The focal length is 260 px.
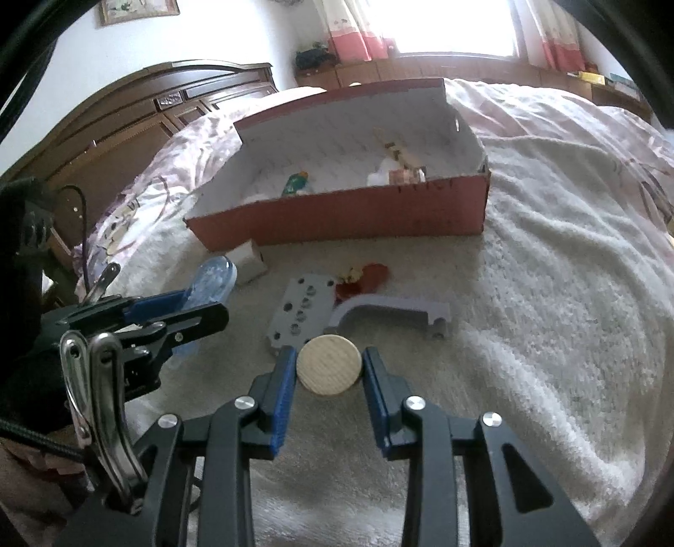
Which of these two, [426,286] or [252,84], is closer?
[426,286]

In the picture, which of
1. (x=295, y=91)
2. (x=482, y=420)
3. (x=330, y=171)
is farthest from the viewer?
(x=295, y=91)

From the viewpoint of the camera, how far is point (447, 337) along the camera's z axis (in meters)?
0.136

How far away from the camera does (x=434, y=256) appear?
0.561ft

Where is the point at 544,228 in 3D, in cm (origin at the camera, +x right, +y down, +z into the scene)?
(17.5, -4.8, 14.9)

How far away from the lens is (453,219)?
16.5cm

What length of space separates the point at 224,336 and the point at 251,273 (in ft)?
0.186

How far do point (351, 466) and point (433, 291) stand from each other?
116mm

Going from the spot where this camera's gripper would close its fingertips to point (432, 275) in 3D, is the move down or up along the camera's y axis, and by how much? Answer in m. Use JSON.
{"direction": "up", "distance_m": 0.045}

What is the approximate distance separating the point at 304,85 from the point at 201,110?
1417 mm

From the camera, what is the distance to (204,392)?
0.537 feet

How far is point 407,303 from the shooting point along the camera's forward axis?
142mm

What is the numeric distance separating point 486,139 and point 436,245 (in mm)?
211

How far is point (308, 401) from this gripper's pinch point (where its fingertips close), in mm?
33

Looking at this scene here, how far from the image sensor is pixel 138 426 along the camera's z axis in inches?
6.11

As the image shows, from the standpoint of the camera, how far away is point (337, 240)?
21.0 cm

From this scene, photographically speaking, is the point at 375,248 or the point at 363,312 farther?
the point at 375,248

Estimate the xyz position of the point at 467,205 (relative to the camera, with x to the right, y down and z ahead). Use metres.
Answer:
(0.097, -0.057, 0.153)

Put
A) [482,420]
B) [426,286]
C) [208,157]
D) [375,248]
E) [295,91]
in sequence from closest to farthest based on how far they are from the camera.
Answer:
[482,420]
[426,286]
[375,248]
[208,157]
[295,91]

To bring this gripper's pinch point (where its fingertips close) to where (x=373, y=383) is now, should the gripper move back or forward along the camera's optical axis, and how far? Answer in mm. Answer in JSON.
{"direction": "back", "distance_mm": 40}

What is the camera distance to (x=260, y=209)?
0.640 ft

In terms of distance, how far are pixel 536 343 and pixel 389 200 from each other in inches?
5.23

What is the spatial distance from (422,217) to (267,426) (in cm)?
16.1

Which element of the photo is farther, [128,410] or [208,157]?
[208,157]

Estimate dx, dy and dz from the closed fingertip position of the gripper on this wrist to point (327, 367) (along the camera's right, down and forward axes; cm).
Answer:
(-0.1, -0.1, -1.8)

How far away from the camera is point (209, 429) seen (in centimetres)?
6.4

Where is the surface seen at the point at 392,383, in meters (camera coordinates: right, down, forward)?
(0.024, 0.035, 0.089)
